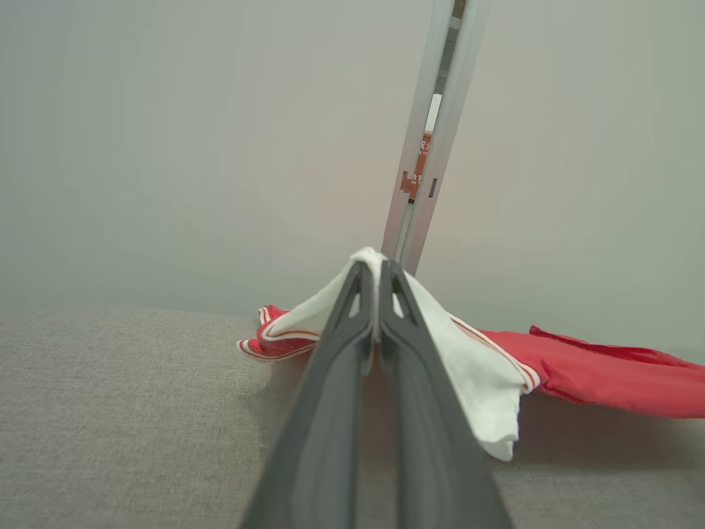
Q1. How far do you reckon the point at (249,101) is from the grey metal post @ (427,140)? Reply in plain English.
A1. About 29.6 cm, straight-line.

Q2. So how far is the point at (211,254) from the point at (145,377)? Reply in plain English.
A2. Just about 39.1 cm.

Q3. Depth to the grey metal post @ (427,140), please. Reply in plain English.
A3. 60.2 cm from the camera.

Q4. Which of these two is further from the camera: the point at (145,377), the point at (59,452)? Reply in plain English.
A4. The point at (145,377) is more distant.

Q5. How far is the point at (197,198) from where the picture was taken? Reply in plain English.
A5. Depth: 59.4 cm.

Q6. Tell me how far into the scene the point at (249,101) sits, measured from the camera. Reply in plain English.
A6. I'd say 54.2 cm.

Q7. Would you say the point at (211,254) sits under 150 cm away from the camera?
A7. yes

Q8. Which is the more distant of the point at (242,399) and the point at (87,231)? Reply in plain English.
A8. The point at (87,231), it's more distant.

